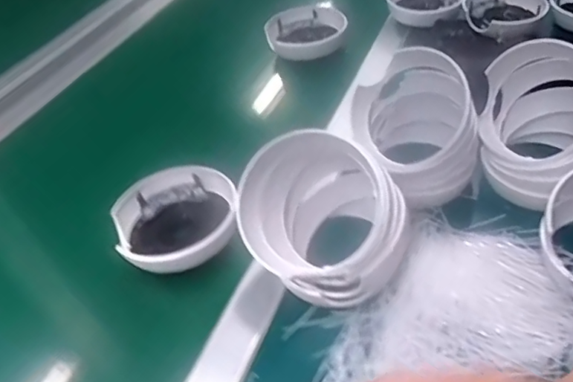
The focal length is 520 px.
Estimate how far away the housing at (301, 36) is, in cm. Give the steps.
Edge pixels: (266, 39), (347, 25)
True size ≈ 12.4 cm
Size in pixels = sqrt((347 - 266)^2 + (39 - 25)^2) = 82 px
Depth = focal length * true size / size in pixels = 520 * 12.4 / 82 = 78.6 cm
